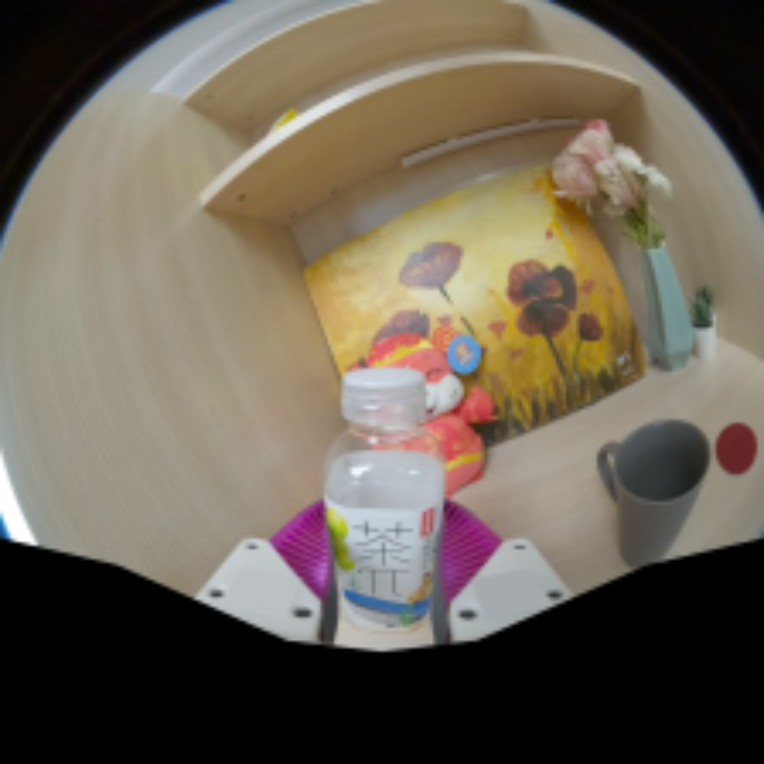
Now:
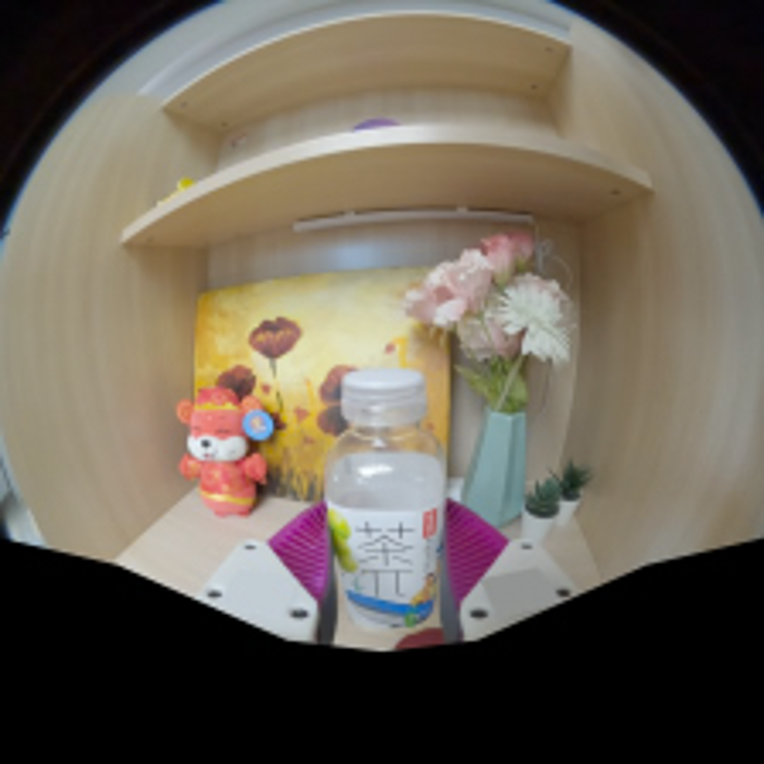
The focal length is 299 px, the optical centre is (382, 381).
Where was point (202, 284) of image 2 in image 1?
[301, 260]
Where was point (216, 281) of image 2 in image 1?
[316, 252]
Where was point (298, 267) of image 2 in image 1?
[415, 202]
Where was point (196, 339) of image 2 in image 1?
[321, 315]
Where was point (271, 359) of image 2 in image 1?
[439, 287]
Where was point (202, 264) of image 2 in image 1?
[292, 240]
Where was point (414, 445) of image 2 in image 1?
moved
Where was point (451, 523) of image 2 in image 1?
on the gripper
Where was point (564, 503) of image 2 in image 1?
[709, 320]
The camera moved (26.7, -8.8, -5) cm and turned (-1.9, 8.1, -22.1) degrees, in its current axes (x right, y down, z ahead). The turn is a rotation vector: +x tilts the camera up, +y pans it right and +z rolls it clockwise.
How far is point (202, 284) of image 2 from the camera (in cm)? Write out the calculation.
Match in image 1: (301, 260)
Lens distortion: too large to triangulate
Depth by eye ≈ 53.5 cm
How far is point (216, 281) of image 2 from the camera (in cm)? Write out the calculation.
Match in image 1: (316, 252)
Lens distortion: too large to triangulate
Depth by eye ≈ 54.6 cm
